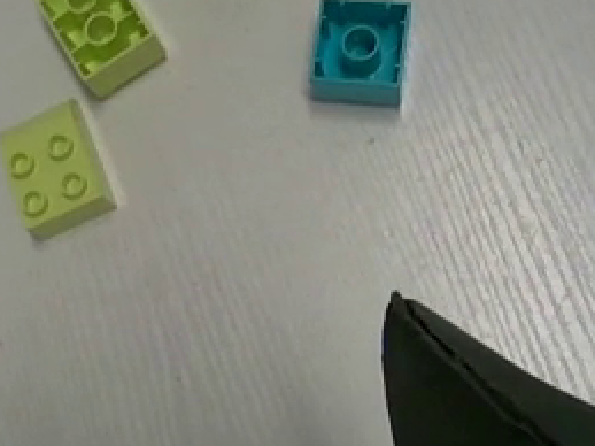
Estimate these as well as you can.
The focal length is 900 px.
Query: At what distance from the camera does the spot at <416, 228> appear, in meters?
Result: 0.323 m
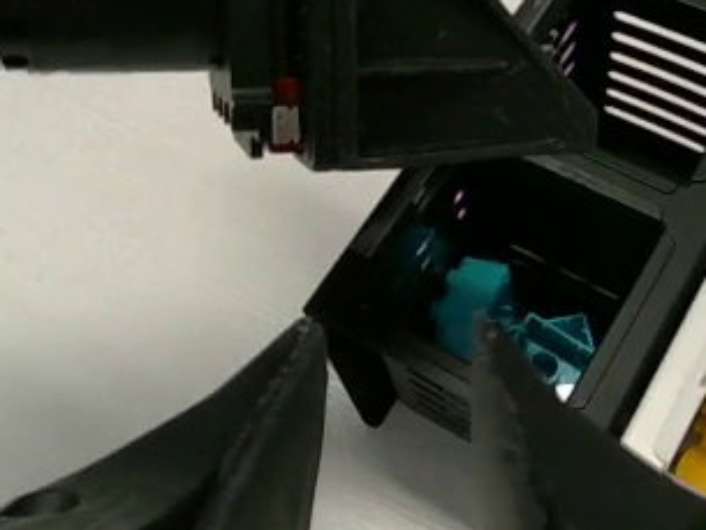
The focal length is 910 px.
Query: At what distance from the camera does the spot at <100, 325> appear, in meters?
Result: 0.464 m
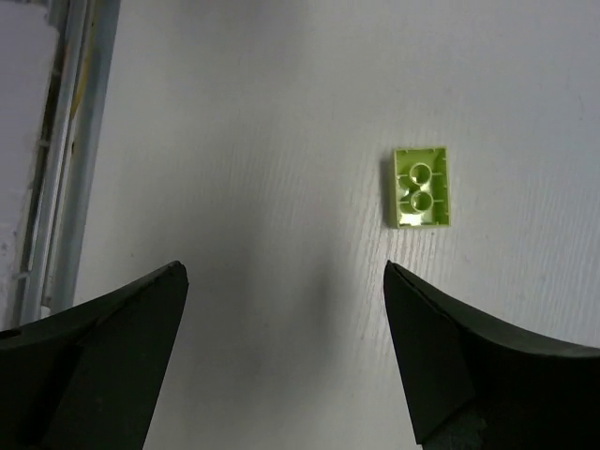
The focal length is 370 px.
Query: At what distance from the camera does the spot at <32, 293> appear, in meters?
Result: 0.252 m
